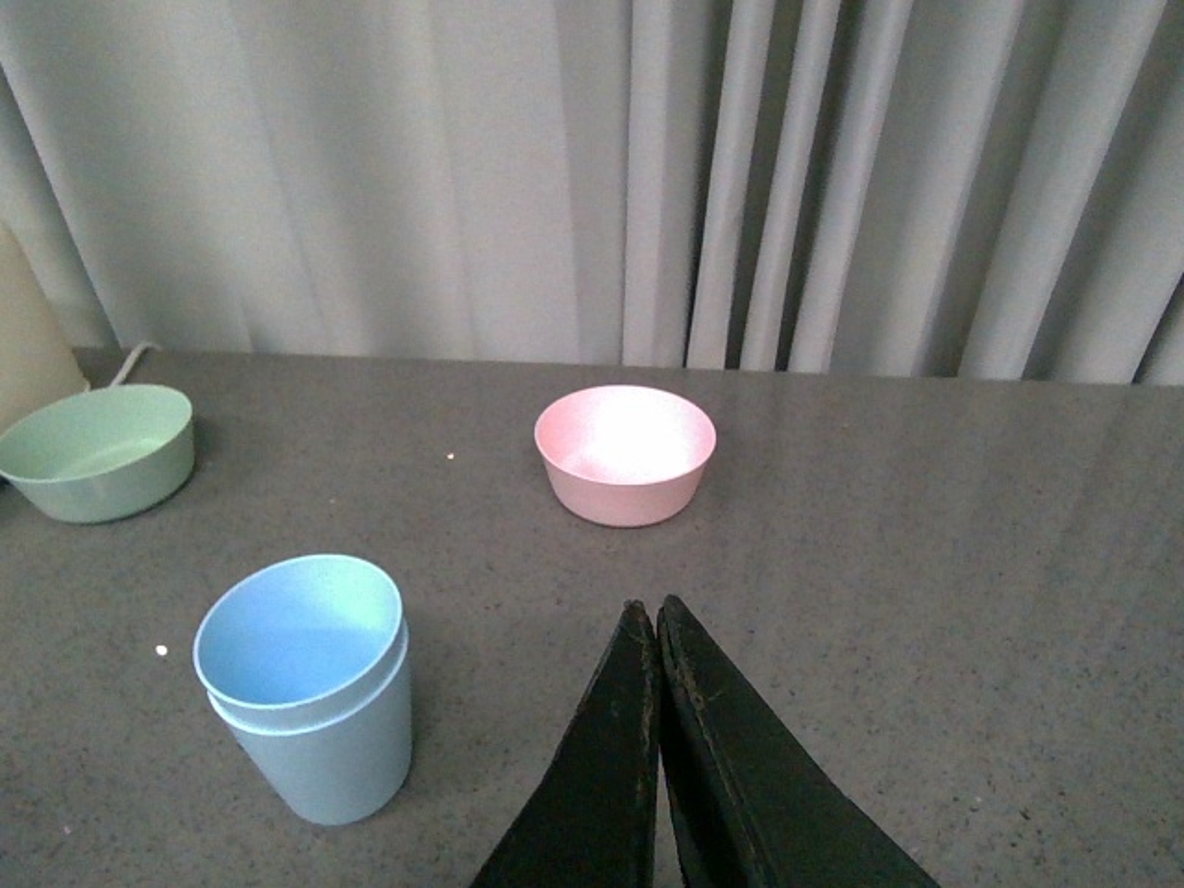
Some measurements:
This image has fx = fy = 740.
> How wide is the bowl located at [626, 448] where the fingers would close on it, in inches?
4.4 in
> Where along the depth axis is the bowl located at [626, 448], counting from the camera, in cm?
54.0 cm
